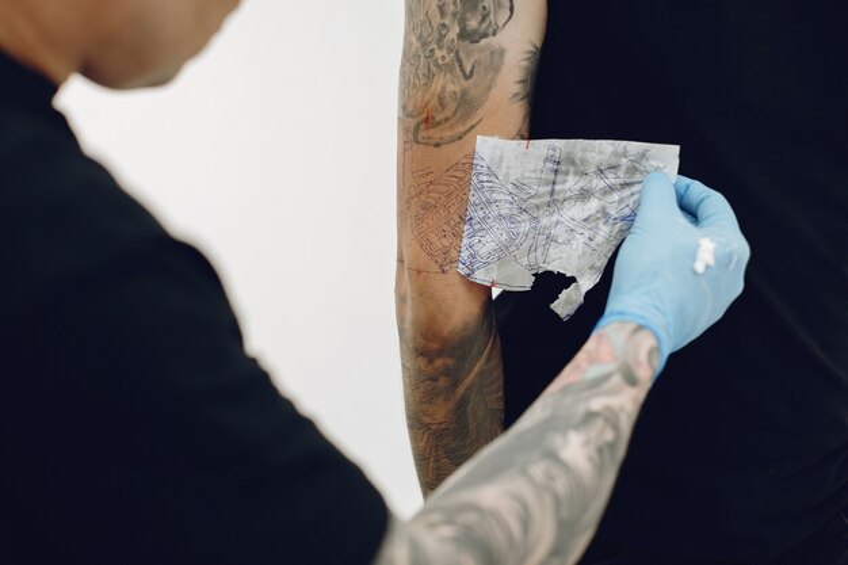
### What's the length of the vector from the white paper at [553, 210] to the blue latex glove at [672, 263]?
That's roughly 5.2 inches.

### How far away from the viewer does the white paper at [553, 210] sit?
Somewhere near 33.6 inches.

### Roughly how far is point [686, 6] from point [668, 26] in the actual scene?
They're about 0.7 inches apart.

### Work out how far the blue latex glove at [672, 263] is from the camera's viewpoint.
That's 29.6 inches.

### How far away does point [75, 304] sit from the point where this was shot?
Approximately 21.3 inches.

